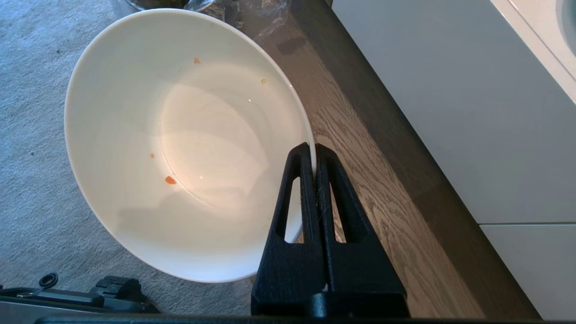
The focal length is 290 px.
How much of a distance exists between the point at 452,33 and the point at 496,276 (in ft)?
1.92

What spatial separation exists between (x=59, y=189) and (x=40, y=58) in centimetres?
36.5

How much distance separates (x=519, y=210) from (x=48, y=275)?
2.607ft

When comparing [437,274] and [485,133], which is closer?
[485,133]

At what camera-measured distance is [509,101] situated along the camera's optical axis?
38.6 cm

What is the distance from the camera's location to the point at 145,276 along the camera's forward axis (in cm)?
64.5

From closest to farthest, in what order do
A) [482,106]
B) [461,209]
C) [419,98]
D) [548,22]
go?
[548,22] < [482,106] < [419,98] < [461,209]

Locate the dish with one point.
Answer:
(179, 144)

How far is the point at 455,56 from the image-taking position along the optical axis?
42.9 centimetres

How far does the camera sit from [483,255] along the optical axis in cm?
68.6

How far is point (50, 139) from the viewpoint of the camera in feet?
2.34

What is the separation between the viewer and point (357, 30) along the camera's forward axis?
639 mm

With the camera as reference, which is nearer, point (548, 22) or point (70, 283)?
point (548, 22)

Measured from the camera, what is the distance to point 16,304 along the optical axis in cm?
40.8

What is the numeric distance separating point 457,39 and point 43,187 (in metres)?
0.90

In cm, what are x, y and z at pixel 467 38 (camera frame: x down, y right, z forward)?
(-17.4, 24.8, 39.5)

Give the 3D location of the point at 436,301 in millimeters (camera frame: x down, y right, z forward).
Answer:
(318, 344, 666)

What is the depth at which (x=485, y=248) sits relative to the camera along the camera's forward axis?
690 mm
